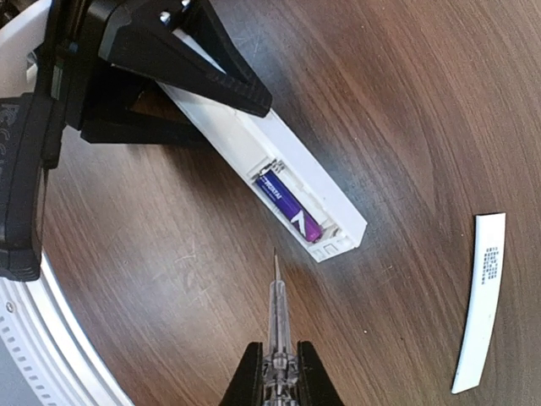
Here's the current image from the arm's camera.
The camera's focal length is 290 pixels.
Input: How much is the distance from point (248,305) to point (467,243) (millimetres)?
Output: I get 156 millimetres.
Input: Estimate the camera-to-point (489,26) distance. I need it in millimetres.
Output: I'd estimate 161 millimetres.
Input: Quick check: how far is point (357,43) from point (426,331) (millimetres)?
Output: Around 203 millimetres.
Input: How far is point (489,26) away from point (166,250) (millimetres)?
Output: ~305 millimetres
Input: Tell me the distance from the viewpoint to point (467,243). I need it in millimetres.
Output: Somewhere near 168 millimetres.
